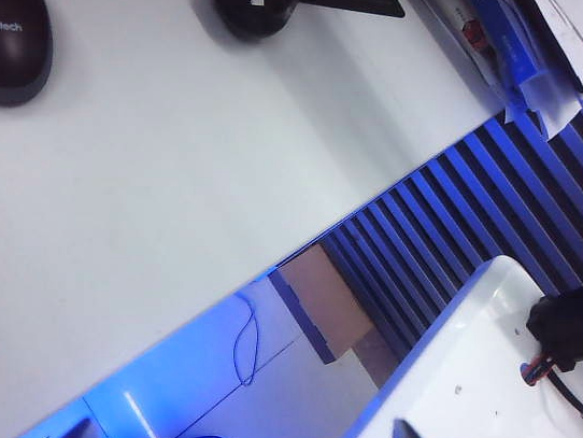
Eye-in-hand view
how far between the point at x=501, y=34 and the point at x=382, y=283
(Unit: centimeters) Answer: approx 74 cm
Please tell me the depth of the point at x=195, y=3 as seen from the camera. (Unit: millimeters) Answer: Estimated at 404 mm.
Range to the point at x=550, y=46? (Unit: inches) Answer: Around 23 in.
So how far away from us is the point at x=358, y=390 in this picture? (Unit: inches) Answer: I'd estimate 48 in.
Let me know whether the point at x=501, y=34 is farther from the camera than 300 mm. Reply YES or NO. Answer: YES
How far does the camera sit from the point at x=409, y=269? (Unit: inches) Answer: 45 in from the camera.
